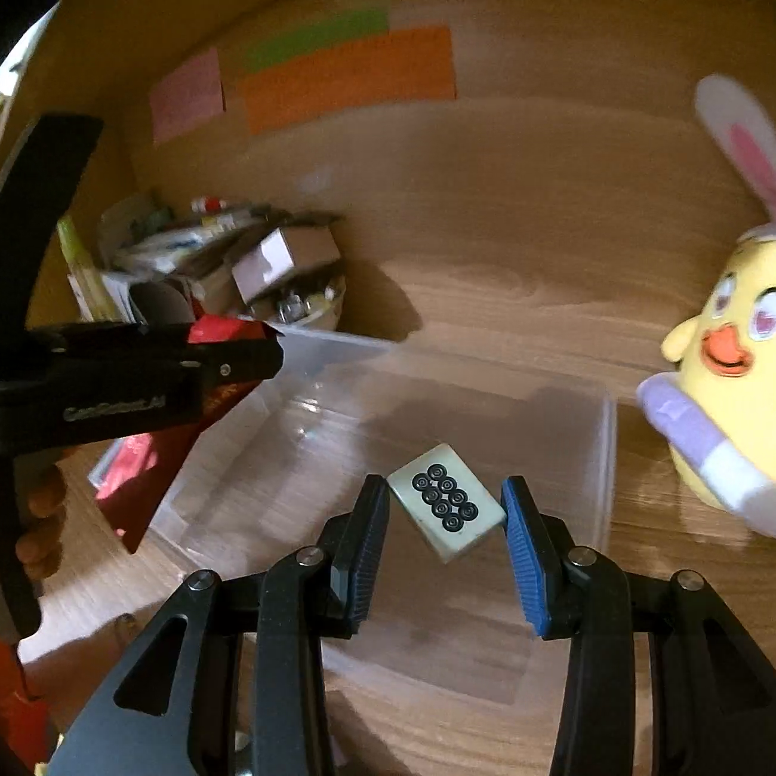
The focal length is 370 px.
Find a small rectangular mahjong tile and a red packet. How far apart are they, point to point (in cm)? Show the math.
Small rectangular mahjong tile: at (453, 510), depth ≈ 11.0 cm
Red packet: at (148, 462), depth ≈ 12.2 cm
Gap across the image ≈ 13.2 cm
Depth gap = 12.2 - 11.0 = 1.2 cm
Total distance = √(gap across the image² + depth gap²) = √(13.2² + 1.2²) = 13.3 cm
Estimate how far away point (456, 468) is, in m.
0.12
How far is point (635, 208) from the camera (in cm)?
21.3
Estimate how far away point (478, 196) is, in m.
0.25
